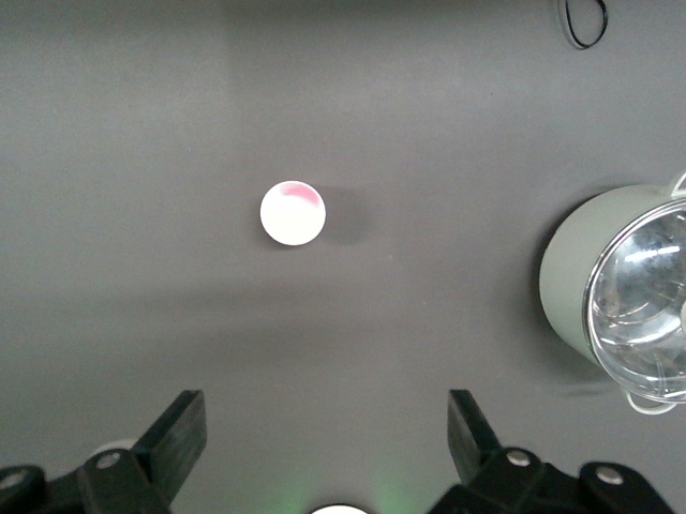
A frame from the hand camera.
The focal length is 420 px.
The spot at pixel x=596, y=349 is 0.132 m above the table.
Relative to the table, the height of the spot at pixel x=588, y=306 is 0.127 m.
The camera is 0.570 m above the table.
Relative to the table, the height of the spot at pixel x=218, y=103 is 0.000 m.
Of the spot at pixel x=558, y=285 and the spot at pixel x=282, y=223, the spot at pixel x=282, y=223 is lower.
